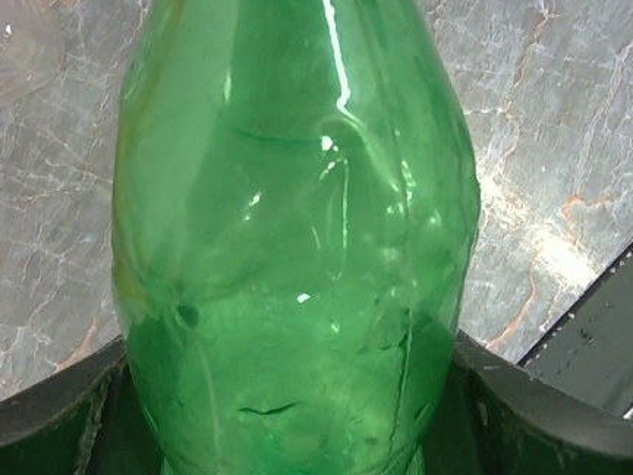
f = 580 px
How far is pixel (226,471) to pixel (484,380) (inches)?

Around 1.8 in.

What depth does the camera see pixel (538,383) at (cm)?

Pixel (538,383) sits about 9.7 cm away.

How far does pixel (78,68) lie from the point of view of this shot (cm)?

About 28.2 cm.

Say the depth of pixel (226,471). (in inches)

Somewhere near 3.8 in.

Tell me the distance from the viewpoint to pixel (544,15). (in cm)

I'd estimate 29.2 cm.

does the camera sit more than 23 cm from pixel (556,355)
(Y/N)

Y.

